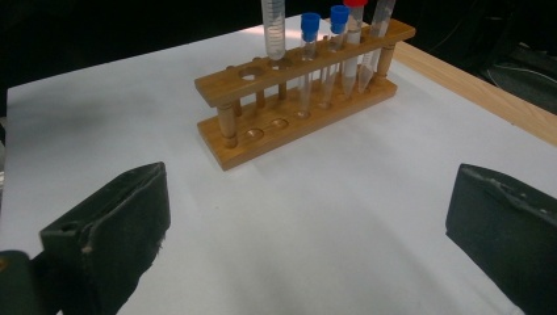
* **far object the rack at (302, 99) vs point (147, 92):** point (147, 92)
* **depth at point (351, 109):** 334 millimetres
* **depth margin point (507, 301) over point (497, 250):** 132 millimetres
